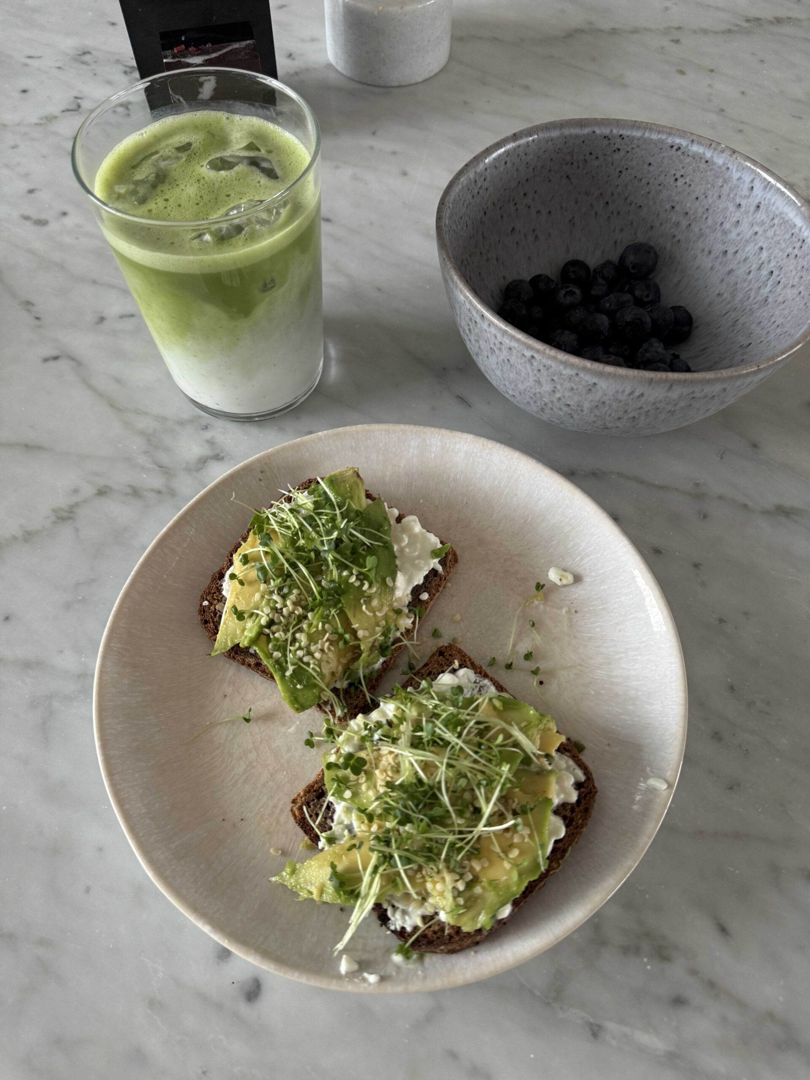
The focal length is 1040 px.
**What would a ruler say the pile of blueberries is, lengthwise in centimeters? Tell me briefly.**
7.8 cm.

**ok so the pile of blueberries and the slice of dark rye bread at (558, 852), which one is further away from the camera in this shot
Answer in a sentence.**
That would be the pile of blueberries.

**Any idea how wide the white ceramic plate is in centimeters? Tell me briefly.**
Probably around 20.9 cm.

